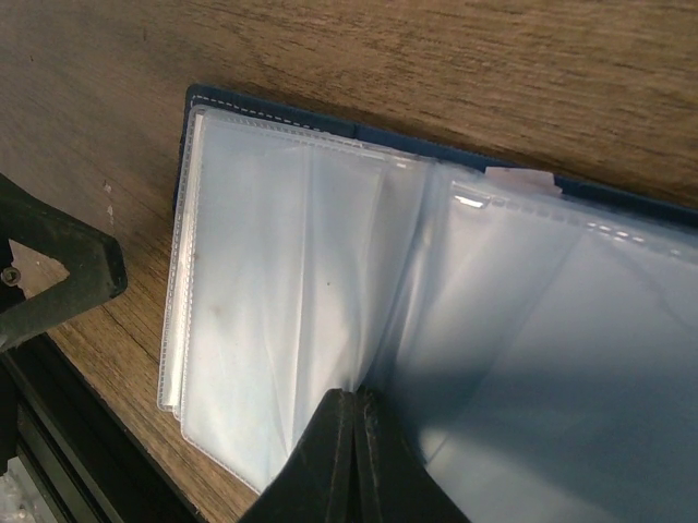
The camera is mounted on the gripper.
Query: Is it the case that point (x=587, y=427) lies farther from the camera than point (x=250, y=402)? Return a boolean.
Result: False
Query: How far are point (x=397, y=166) and point (x=288, y=98) from each other? Give it in cm. Round it.
Result: 4 cm.
Query: is the camera less than 18 cm away from point (x=217, y=450)
Return a boolean.
Result: True
Query: Is point (x=288, y=98) more remote from the camera than point (x=101, y=444)? Return a boolean.
Result: False
Query: From where this photo was taken, how far away is point (x=672, y=501)? Give it in cm. Round it.
Result: 6 cm.
Query: depth from camera for point (x=397, y=166)
Give it in cm. Round it.
Result: 8 cm.
Query: Work out how far point (x=217, y=450) is from point (x=672, y=501). Give it in cm. Round it.
Result: 11 cm.
Query: Tell me how far it is between point (x=101, y=444) and point (x=587, y=427). Give it in cm. Round it.
Result: 21 cm.
